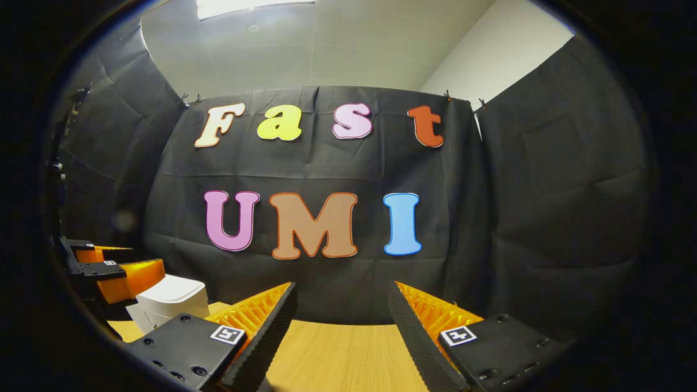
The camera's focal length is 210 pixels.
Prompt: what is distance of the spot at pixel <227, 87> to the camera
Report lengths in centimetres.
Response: 204 cm

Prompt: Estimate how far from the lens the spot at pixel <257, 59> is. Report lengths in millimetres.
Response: 1734 mm

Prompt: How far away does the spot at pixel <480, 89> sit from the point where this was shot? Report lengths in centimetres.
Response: 143 cm

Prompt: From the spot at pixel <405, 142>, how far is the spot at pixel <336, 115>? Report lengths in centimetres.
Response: 40 cm

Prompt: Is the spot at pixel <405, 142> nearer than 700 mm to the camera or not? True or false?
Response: false

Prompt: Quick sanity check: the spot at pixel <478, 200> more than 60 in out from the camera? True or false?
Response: false

